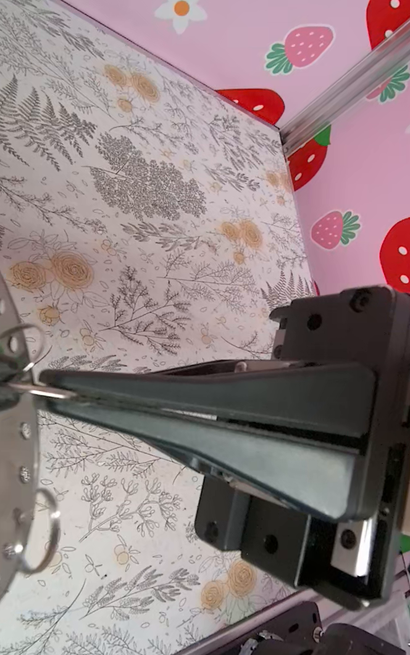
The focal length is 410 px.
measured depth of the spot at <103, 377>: 10 centimetres
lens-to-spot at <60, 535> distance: 33 centimetres
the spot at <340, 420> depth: 11 centimetres
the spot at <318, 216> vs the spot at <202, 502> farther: The spot at <318, 216>
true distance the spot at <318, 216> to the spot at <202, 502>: 70 centimetres
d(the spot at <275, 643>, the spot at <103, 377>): 41 centimetres
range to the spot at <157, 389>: 10 centimetres
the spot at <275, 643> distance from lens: 36 centimetres
